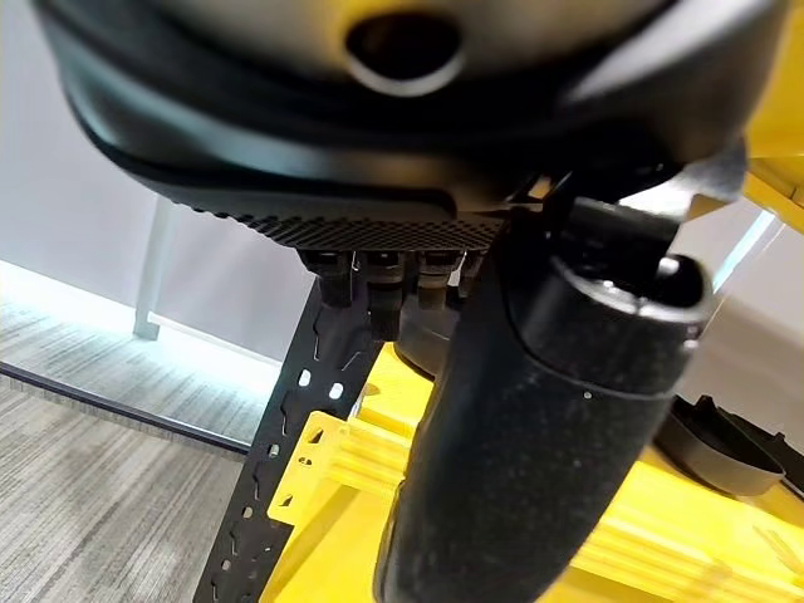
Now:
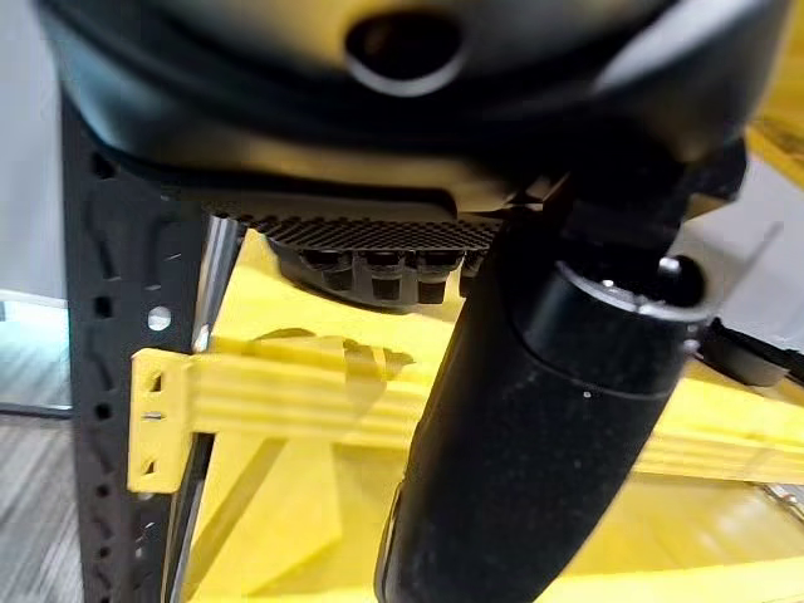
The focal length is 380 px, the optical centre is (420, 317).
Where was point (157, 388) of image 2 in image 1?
[315, 441]
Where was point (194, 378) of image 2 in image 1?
[341, 438]
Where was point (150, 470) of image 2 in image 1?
[286, 503]
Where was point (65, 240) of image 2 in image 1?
[296, 328]
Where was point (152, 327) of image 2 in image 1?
[330, 396]
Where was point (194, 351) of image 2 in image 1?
[348, 418]
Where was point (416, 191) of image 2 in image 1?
on the gripper
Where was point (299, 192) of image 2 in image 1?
on the gripper
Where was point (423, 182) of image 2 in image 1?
on the gripper
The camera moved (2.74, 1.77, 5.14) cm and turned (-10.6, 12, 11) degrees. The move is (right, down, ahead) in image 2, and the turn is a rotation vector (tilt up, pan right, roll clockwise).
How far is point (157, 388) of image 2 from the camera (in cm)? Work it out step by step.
Same point in image 1: (315, 441)
Lens distortion: small
Without the rotation = (315, 441) rotated by (10.6, -12, -11) degrees = (251, 399)
Parallax in x = 251 - 157 = 94 px
Pixels from centre = 251 - 420 = -169 px
Depth = (focal length * move right - pixels from centre * move ahead) / parallax = (380 * 2.74 - (-169) * 5.14) / 94 = (1041.2 - (-868.66)) / 94 = 1909.86 / 94 = 20.3 cm
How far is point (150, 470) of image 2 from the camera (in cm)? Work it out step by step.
Same point in image 1: (286, 503)
Lens distortion: small
Without the rotation = (286, 503) rotated by (10.6, -12, -11) degrees = (237, 464)
Parallax in x = 237 - 150 = 87 px
Pixels from centre = 237 - 420 = -183 px
Depth = (focal length * move right - pixels from centre * move ahead) / parallax = (380 * 2.74 - (-183) * 5.14) / 87 = (1041.2 - (-940.62)) / 87 = 1981.82 / 87 = 22.8 cm
